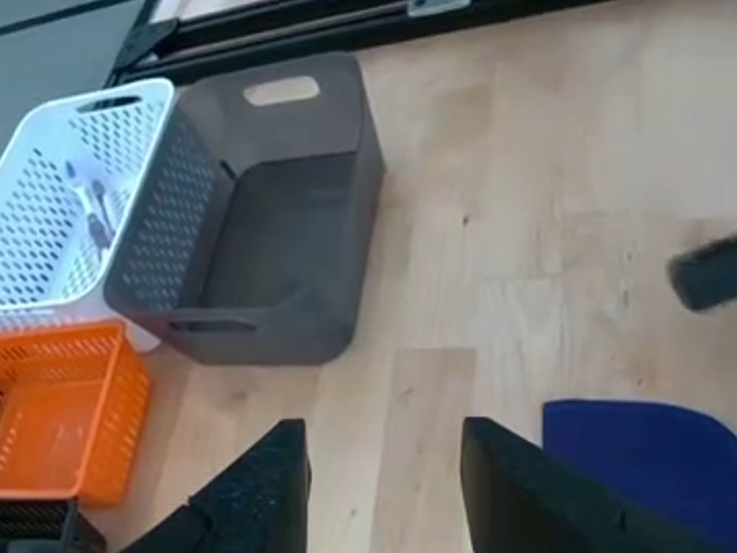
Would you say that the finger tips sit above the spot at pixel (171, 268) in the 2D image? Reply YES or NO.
NO.
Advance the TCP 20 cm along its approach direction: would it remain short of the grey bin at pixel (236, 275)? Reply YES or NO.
YES.
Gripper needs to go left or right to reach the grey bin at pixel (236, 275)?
left
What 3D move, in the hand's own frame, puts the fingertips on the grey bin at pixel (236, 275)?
Left: 6.9 cm, down: 7.3 cm, forward: 35.9 cm.
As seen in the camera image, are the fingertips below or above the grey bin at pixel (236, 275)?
Below.
